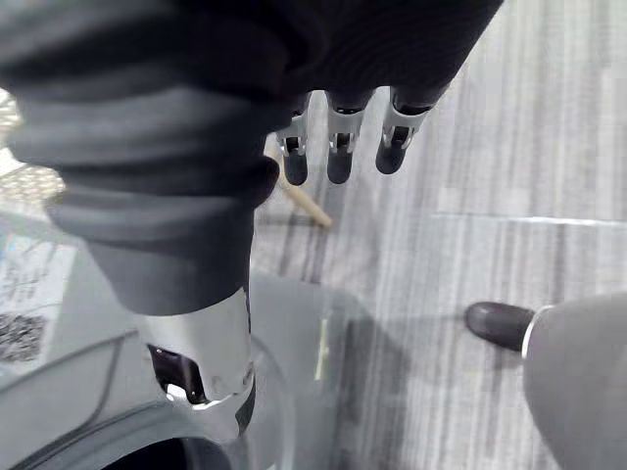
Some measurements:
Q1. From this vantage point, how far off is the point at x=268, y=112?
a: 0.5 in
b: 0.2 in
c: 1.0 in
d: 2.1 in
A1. d

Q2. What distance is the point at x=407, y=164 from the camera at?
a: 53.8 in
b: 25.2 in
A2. b

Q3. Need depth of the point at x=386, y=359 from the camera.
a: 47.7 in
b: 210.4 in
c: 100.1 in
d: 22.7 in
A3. d

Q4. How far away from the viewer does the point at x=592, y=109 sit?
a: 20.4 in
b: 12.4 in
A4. a

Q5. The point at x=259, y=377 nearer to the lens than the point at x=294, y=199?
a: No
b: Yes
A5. b

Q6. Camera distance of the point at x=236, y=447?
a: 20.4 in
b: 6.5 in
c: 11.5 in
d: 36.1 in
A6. c

